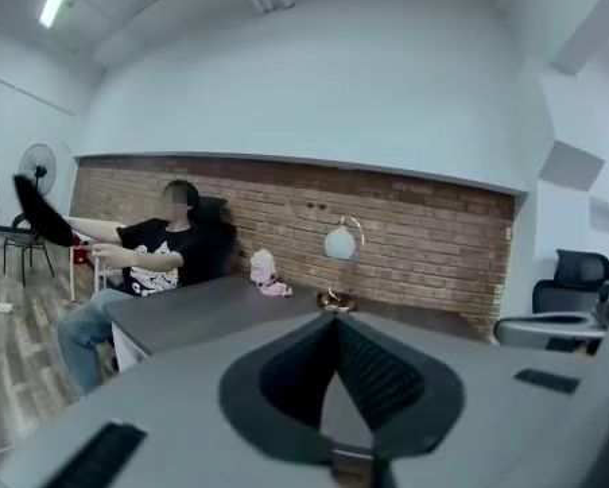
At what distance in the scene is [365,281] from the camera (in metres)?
1.011

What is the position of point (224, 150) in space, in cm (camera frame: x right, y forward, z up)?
(-49.5, 111.4, 54.3)

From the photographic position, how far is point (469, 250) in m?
0.835

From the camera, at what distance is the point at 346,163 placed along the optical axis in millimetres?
919

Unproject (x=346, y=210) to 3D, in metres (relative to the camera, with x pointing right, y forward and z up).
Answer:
(0.220, 1.032, 0.171)

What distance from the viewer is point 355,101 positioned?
0.862m

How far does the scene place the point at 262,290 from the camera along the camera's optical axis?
36.06 inches

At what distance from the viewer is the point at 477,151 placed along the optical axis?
683mm

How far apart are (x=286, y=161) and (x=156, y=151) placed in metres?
1.124

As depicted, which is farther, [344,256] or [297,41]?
[297,41]

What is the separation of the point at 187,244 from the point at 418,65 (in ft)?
5.204

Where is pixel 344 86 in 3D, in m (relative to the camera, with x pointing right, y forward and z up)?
(0.191, 0.876, 0.840)

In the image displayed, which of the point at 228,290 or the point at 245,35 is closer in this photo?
the point at 228,290

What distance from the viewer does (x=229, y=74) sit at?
1.118 m

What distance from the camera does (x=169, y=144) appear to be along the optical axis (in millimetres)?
1288

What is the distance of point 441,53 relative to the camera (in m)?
0.681

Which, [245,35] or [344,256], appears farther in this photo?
[245,35]

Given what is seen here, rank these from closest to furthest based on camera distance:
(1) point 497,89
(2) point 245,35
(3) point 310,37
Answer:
(1) point 497,89
(3) point 310,37
(2) point 245,35

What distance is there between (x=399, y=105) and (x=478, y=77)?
545 mm

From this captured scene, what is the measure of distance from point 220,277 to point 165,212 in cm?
47.9

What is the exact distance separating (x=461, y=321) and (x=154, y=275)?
1.495m

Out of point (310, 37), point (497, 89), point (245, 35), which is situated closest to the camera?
point (497, 89)

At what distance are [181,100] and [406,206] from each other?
180.9cm
